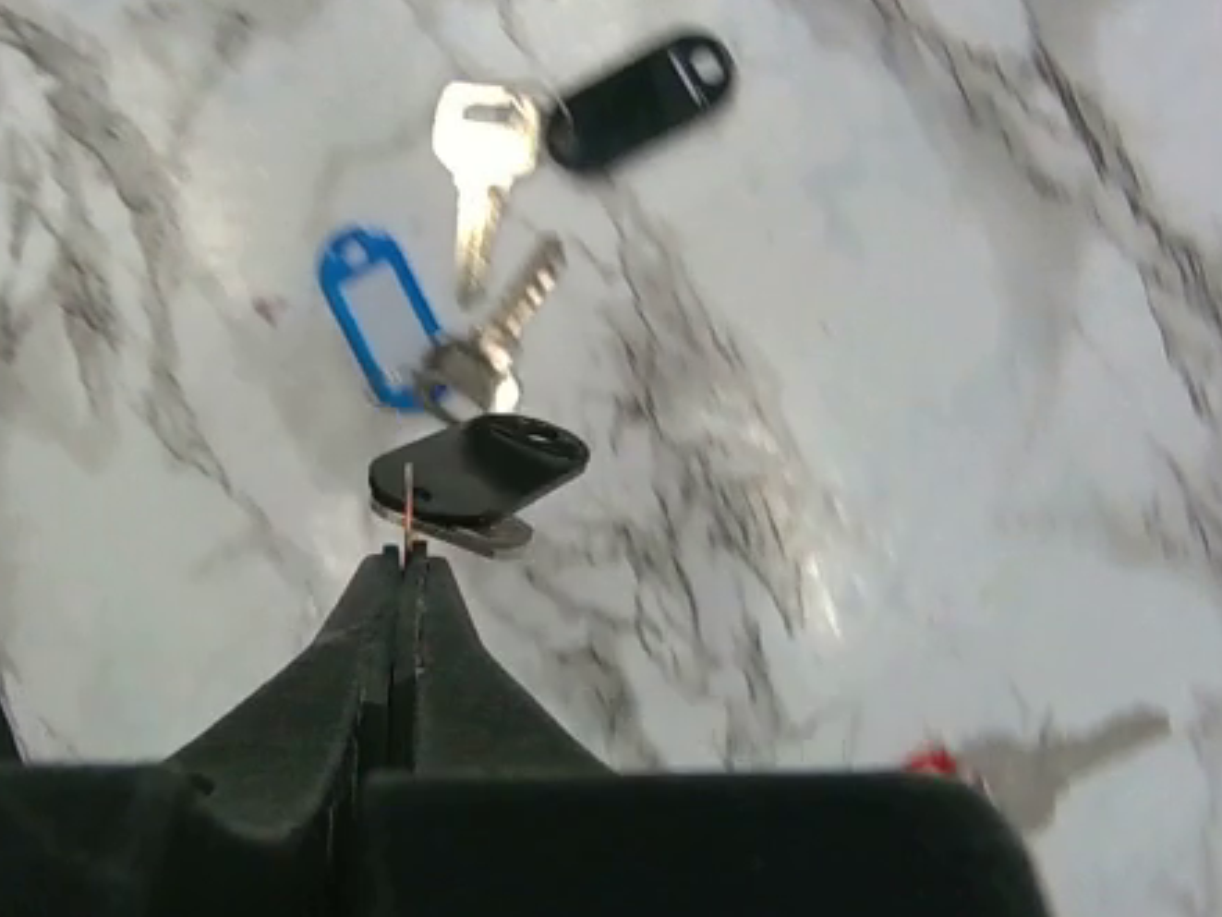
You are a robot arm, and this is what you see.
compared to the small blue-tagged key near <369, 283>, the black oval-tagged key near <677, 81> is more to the right in this shot.
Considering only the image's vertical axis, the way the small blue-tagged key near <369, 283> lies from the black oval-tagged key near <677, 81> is down.
